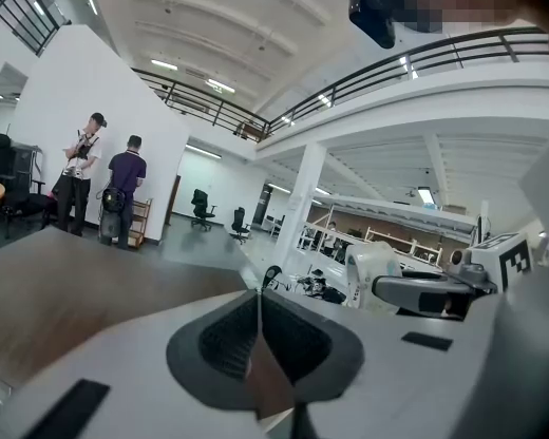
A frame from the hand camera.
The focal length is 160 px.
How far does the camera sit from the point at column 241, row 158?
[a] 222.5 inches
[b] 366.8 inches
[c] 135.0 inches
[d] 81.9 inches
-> [a] 222.5 inches
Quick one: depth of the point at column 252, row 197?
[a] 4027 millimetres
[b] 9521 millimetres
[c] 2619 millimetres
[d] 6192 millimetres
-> [d] 6192 millimetres
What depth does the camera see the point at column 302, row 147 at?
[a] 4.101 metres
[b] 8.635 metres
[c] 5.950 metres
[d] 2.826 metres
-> [d] 2.826 metres
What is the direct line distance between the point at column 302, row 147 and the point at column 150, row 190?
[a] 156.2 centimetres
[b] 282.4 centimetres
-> [b] 282.4 centimetres
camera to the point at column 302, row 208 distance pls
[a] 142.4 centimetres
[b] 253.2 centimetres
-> [b] 253.2 centimetres
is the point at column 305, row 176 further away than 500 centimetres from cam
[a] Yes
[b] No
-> [b] No
